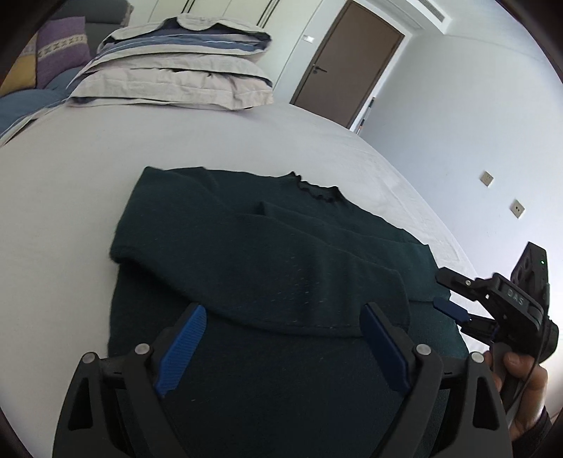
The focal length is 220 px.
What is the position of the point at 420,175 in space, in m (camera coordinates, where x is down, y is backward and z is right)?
(-0.554, -1.437, 1.138)

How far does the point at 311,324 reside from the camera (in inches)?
6.84

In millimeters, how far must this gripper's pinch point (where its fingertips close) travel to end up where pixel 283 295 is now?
54

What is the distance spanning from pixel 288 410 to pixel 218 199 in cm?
21.4

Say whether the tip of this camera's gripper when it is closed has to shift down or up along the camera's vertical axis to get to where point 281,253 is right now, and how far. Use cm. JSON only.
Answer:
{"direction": "up", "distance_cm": 2.5}

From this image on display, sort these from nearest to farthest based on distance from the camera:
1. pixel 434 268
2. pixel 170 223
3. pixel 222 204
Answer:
1. pixel 170 223
2. pixel 222 204
3. pixel 434 268

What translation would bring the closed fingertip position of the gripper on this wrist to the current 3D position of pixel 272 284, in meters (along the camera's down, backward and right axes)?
(0.000, -0.055, -0.007)

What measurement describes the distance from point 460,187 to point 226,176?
1580 millimetres

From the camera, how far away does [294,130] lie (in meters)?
0.65

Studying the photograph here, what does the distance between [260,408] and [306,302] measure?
0.332ft

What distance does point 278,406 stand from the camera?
118 millimetres

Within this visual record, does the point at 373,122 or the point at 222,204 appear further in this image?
the point at 373,122

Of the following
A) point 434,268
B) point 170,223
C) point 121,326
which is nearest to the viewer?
point 121,326

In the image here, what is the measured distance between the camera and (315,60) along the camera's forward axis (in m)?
1.78

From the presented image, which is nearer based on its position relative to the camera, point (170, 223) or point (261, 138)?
point (170, 223)

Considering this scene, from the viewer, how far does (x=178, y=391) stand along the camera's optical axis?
0.330 feet

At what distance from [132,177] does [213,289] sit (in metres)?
0.20

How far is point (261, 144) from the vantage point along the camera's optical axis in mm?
440

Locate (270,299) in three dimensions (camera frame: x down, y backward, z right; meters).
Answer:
(0.046, -0.175, -0.009)

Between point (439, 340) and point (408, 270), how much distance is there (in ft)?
0.41

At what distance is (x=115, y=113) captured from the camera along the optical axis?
1.096 ft

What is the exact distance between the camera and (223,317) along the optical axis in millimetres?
150

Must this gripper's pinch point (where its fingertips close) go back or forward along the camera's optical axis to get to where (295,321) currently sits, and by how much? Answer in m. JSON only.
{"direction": "forward", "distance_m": 0.040}

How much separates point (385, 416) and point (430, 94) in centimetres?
231.4

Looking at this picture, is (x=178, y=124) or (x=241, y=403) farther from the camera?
(x=178, y=124)

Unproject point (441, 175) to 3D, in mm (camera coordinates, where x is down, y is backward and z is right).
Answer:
(-516, -1247, 1208)

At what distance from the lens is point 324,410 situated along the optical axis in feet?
0.41
